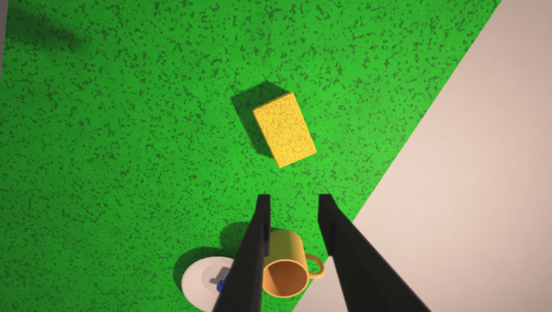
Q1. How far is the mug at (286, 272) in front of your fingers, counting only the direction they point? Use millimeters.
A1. ~224 mm

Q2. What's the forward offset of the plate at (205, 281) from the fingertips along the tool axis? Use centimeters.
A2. ~24 cm

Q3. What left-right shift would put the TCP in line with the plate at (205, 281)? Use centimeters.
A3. left 16 cm

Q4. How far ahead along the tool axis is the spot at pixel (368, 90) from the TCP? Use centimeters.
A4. ~25 cm

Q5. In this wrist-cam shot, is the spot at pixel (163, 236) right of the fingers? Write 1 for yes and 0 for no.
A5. 0

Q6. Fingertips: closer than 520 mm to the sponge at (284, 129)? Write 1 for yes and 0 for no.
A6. 1

